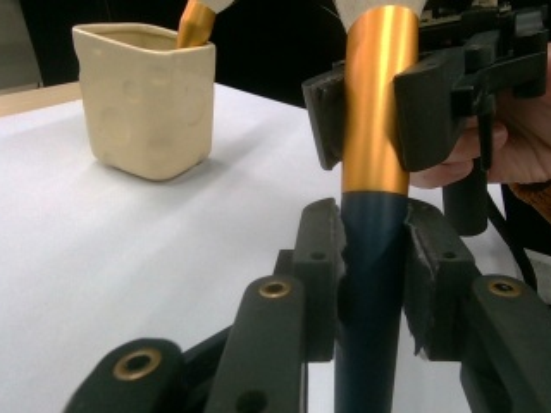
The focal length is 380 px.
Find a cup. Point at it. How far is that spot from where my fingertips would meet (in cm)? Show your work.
Where the fingertips would meet: pixel (364, 231), depth: about 11.4 cm
Cup: pixel (145, 80), depth: about 26.6 cm
Forward = object depth - fingertip depth = 26.6 - 11.4 = 15.2 cm
Right of the fingertips: about -14.4 cm
Down from the fingertips: about -9.9 cm
Total distance = sqrt(forward^2 + right^2 + down^2) = sqrt(15.2^2 + (-14.4)^2 + (-9.9)^2) = 23.2 cm
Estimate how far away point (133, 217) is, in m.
0.272
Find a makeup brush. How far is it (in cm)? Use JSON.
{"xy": [379, 21], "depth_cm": 8.8}
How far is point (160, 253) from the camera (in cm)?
24.8
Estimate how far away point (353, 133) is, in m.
0.093
